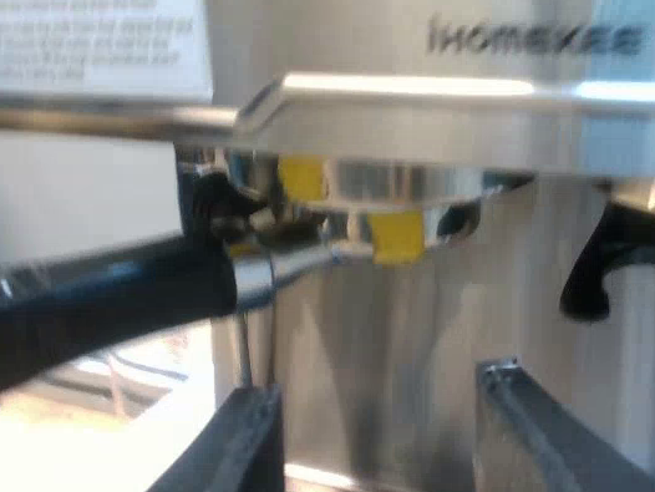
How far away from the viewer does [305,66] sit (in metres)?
0.16

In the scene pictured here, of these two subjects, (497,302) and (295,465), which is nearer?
(497,302)

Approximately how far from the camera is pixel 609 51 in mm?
136

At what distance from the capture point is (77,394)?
517 mm

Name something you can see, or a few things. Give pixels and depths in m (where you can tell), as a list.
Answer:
- black spout (585, 283): 0.206 m
- espresso machine (452, 81): 0.150 m
- holder (353, 213)

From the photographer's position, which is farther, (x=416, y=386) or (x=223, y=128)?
(x=416, y=386)

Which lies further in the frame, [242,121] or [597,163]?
[242,121]

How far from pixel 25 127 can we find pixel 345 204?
0.08 m

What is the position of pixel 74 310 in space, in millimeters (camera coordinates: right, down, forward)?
(-62, 16, 191)

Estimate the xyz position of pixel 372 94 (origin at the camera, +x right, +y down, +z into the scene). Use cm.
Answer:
(0.9, -3.1, 15.7)

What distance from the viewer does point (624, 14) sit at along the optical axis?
0.438ft

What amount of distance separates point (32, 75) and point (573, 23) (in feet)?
0.42

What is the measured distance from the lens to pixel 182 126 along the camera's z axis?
7.05 inches

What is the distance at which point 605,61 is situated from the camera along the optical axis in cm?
13.7

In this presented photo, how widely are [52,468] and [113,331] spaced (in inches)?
11.67

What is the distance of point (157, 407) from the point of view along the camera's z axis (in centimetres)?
41.1

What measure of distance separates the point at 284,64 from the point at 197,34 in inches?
0.85

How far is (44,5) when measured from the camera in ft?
0.60
